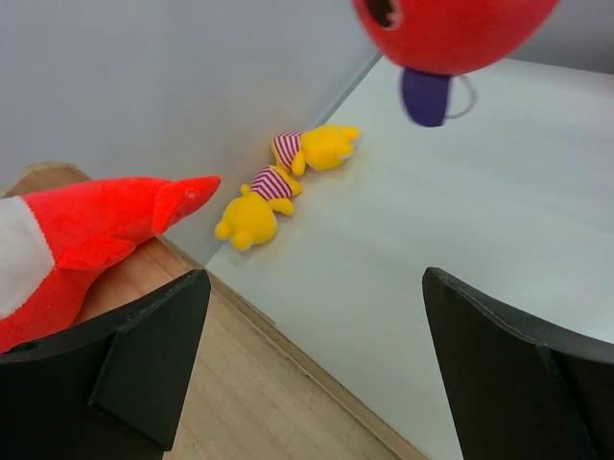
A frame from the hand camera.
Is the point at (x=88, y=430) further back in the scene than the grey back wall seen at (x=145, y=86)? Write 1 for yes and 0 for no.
0
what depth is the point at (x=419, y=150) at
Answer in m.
0.790 m
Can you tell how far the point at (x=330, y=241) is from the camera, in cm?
74.7 cm
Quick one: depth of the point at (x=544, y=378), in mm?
70 mm
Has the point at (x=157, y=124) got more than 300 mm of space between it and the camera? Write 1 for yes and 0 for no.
1
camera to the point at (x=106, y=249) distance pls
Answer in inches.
9.6 in
